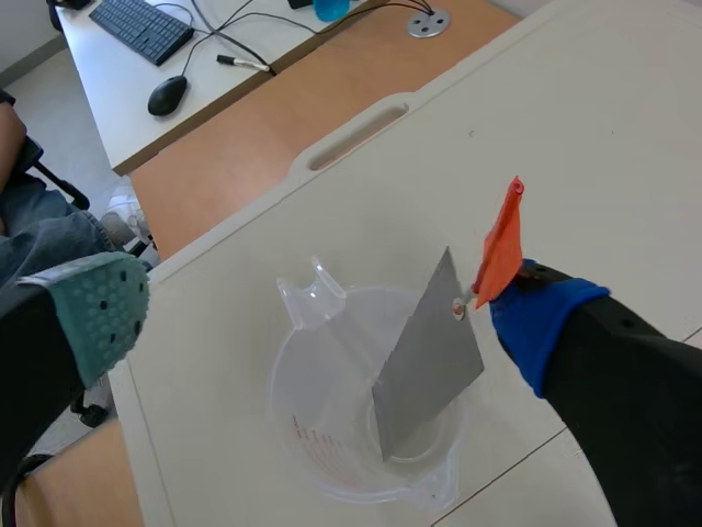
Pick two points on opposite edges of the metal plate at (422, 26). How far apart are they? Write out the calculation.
Physical size ≈ 7.5 cm
Edges: (408, 30), (450, 18)
Apparent size = √((450 - 408)² + (30 - 18)²) = 44 px
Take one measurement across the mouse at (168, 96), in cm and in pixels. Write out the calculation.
Physical size ≈ 5.3 cm
Edges: (155, 88), (179, 102)
Apparent size = √((179 - 155)² + (102 - 88)²) = 28 px
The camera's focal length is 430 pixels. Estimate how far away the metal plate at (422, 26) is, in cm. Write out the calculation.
Depth = focal length · physical size / apparent size = 430 · 7.5 / 44 = 73.3 cm
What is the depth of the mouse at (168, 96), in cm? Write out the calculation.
Depth = focal length · physical size / apparent size = 430 · 5.3 / 28 = 81.4 cm
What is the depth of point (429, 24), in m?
0.750
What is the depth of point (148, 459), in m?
0.285
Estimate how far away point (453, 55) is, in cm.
70.3
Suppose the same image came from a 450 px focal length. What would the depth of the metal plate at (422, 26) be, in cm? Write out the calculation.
Depth = focal length · physical size / apparent size = 450 · 7.5 / 44 = 76.7 cm
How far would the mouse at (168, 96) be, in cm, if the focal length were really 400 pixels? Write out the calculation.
Depth = focal length · physical size / apparent size = 400 · 5.3 / 28 = 75.7 cm
